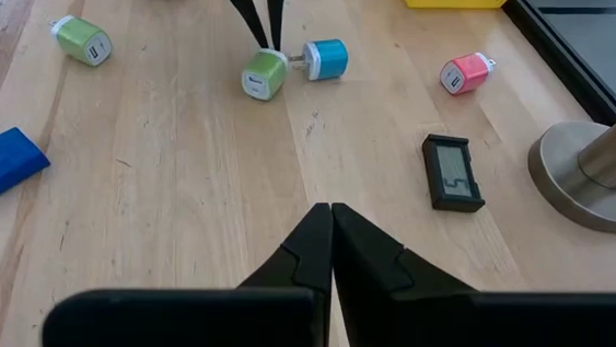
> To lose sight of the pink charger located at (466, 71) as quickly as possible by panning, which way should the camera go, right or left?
left
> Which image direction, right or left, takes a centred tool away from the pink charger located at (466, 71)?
left
